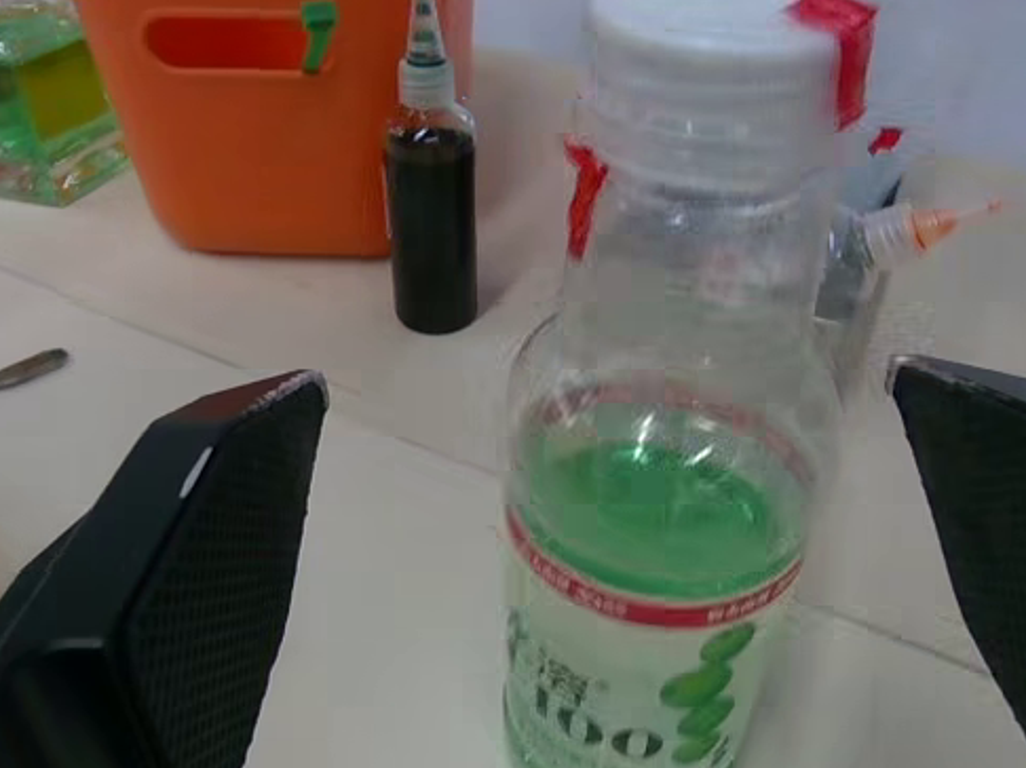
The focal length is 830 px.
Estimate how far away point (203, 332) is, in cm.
37.0
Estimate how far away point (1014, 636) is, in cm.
7.8
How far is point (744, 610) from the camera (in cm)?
15.5
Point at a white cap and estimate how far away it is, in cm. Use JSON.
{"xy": [425, 70], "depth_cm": 32.1}
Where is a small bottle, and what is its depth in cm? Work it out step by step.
Pixel: (429, 140)
Edges: (385, 159), (473, 157)
Size in the image = √((473 − 385)² + (159 − 157)²) = 88 px
Real size ≈ 3.6 cm
Depth = focal length × real size ÷ size in the image = 830 × 3.6 ÷ 88 = 34.0 cm
